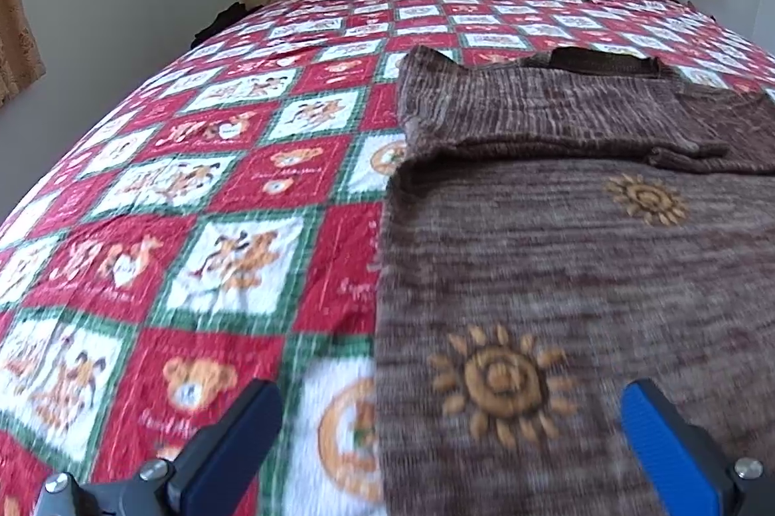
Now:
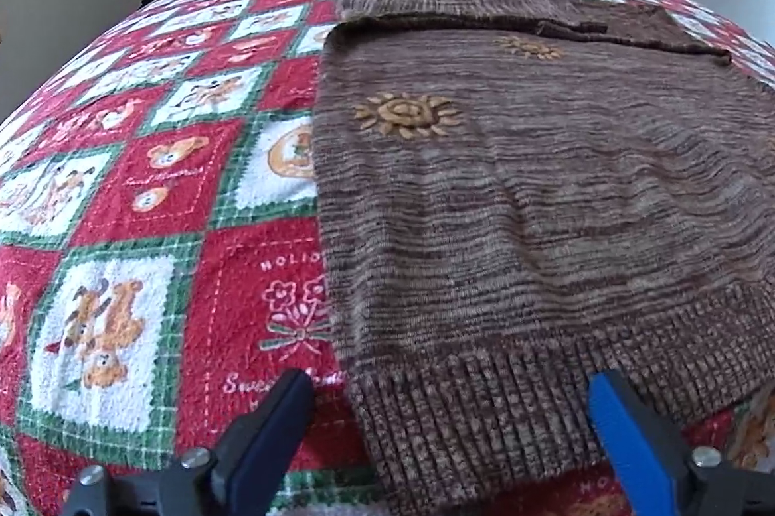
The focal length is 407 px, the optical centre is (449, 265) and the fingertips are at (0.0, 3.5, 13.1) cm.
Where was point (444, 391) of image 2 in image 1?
out of view
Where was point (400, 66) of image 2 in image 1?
[489, 252]
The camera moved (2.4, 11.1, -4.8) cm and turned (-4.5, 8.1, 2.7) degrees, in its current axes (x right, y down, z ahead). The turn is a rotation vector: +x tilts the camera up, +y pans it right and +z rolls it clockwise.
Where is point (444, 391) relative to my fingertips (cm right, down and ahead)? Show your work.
In image 1: out of view, so can't triangulate
Depth ≈ 11.1 cm
Right of the camera = (x − centre x) × depth ÷ focal length = (444 − 449) × 11.1 ÷ 407 = -0.1 cm
Down from the camera = (y − centre y) × depth ÷ focal length = (391 − 265) × 11.1 ÷ 407 = 3.4 cm
From the fingertips = (right, down, depth) − fingertips = (-0.1, 3.4, 11.1) − (0.0, 3.5, 13.1) = (-0.1, -0.1, -2.0) cm
Is that point where the fingertips would close? yes
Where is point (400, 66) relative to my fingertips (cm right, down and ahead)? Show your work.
In image 1: (489, 252)
Lens distortion: too large to triangulate
Depth ≈ 25.0 cm
Right of the camera ≈ -3.3 cm
Down from the camera ≈ -13.5 cm
From the fingertips = (right, down, depth) − fingertips = (-3.3, -13.5, 25.0) − (0.0, 3.5, 13.1) = (-3.3, -17.0, 11.9) cm
Is that point where the fingertips would close? no
